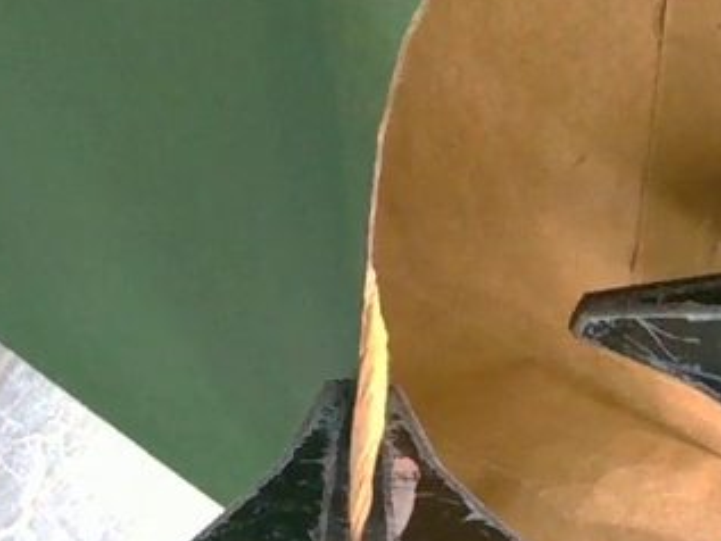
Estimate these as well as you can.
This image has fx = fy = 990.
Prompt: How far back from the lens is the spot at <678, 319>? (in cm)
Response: 19.5 cm.

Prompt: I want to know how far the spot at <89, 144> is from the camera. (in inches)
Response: Maybe 7.9 in.

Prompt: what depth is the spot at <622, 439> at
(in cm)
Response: Looks like 25.9 cm.

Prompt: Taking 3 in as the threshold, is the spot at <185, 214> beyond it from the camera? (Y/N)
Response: Y

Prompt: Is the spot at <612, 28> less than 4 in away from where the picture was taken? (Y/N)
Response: N

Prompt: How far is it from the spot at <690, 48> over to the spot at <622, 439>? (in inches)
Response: About 4.2 in.

